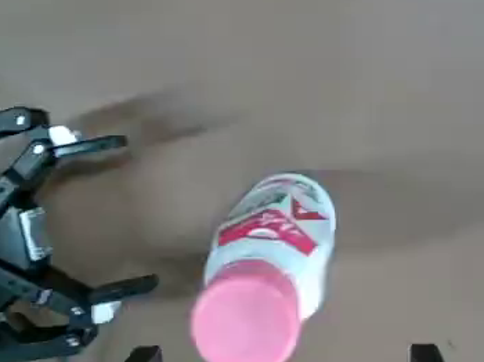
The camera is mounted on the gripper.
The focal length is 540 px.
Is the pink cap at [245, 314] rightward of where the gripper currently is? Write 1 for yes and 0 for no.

0

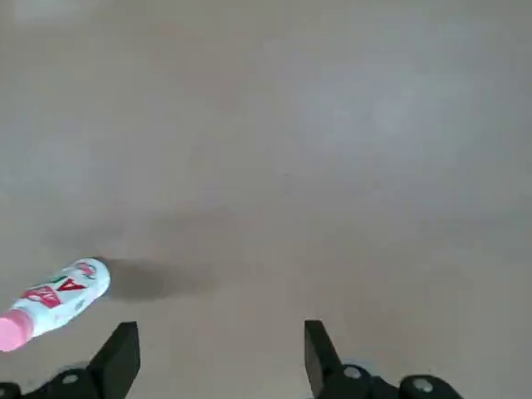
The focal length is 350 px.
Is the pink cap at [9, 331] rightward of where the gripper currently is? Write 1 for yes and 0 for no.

0

